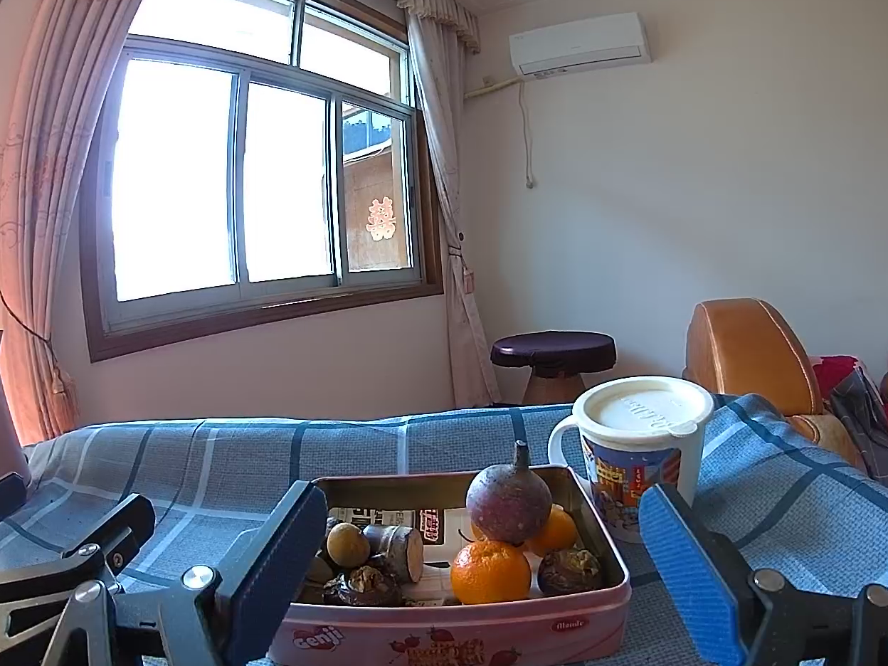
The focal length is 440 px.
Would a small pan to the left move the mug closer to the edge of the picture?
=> yes
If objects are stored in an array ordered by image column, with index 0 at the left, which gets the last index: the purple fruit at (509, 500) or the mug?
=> the mug
